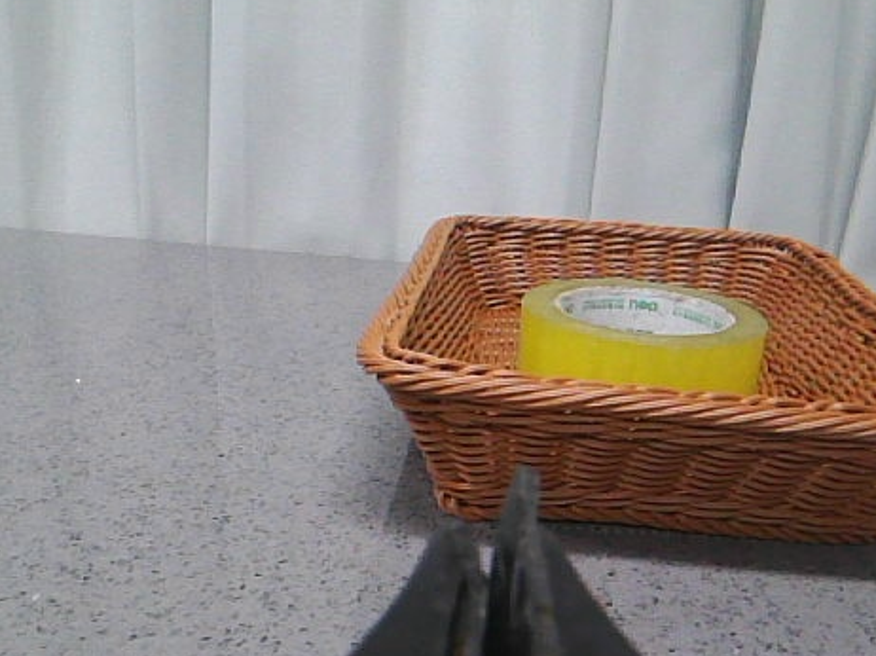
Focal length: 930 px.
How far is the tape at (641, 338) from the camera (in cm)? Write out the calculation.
True size ≈ 10.4 cm
Edges: (522, 321), (763, 345)
Size in pixels = √((763 − 522)² + (345 − 321)²) = 242 px
Distance = focal length × true size ÷ size in pixels = 930 × 10.4 ÷ 242 = 40.0 cm
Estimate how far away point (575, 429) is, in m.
0.315
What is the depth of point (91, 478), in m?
0.368
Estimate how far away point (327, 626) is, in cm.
28.5
